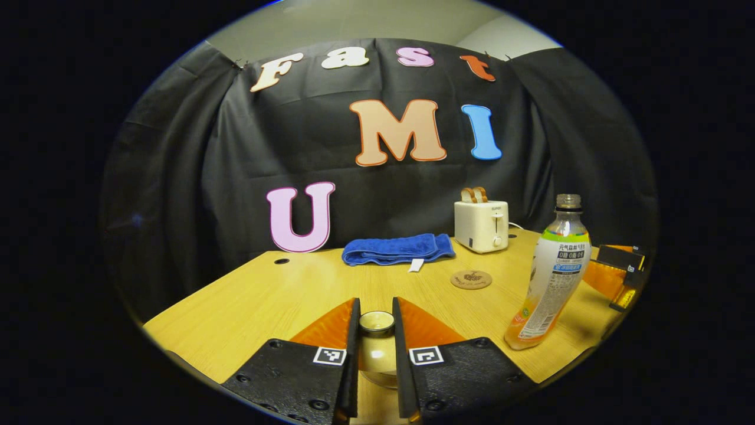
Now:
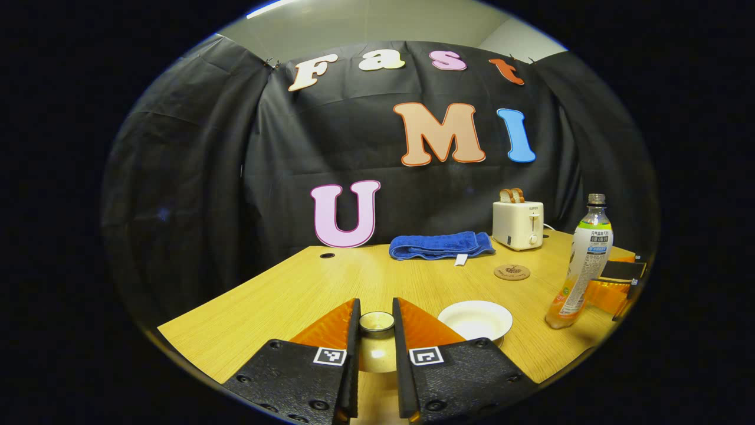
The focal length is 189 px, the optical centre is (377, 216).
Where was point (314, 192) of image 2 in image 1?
[269, 196]
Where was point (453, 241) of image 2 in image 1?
[410, 244]
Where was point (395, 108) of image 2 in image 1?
[351, 106]
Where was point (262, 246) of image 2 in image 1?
[221, 251]
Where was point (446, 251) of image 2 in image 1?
[401, 256]
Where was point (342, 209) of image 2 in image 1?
[297, 212]
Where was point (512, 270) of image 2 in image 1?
[472, 276]
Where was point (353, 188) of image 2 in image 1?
[307, 190]
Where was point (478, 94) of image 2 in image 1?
[442, 90]
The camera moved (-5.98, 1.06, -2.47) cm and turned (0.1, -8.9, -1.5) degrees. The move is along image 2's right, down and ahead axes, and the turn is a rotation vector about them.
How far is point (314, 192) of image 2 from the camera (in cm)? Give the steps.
In image 1: (269, 196)
Lens distortion: too large to triangulate
Estimated depth ≈ 75.9 cm
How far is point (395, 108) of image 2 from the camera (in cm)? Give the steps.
In image 1: (351, 106)
Lens distortion: too large to triangulate
Estimated depth ≈ 64.9 cm
